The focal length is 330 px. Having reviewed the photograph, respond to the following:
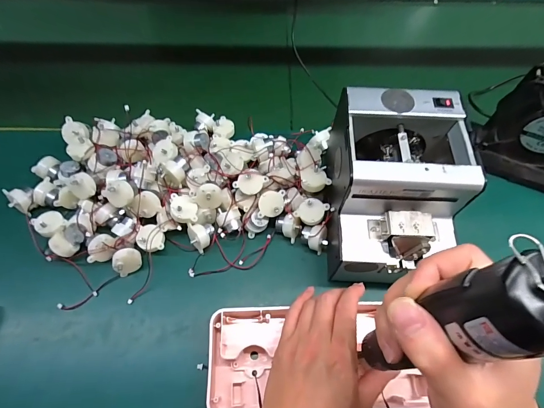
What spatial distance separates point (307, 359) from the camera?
283mm

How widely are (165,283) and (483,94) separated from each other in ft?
2.01

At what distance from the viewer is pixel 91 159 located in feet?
1.39

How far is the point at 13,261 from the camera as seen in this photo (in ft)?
1.37

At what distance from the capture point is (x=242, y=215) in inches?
16.69

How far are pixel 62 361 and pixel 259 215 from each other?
28.1 centimetres

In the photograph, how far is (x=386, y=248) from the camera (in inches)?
13.35

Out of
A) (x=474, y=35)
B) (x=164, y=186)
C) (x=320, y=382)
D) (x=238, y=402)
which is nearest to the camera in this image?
(x=320, y=382)

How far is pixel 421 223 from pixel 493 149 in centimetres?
24.3

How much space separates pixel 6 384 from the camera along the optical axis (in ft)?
1.25

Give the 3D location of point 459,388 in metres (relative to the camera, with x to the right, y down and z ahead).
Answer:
(0.091, 0.090, 0.158)

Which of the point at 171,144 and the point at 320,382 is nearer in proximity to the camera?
the point at 320,382

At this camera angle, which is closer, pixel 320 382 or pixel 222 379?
pixel 320 382

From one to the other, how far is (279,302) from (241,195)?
143mm

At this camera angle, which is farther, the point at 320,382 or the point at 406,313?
the point at 320,382

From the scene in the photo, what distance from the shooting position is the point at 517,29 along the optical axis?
0.78 metres

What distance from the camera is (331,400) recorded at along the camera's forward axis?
10.23 inches

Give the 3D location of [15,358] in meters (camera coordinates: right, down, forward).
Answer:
(-0.295, 0.178, 0.375)

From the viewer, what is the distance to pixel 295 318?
0.32 m

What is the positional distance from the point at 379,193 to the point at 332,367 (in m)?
0.16

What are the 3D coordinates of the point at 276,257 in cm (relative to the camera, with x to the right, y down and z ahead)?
(0.6, 6.8, 41.7)

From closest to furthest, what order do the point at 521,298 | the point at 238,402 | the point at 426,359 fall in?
the point at 521,298, the point at 426,359, the point at 238,402

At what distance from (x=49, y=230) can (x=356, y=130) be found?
1.272 feet
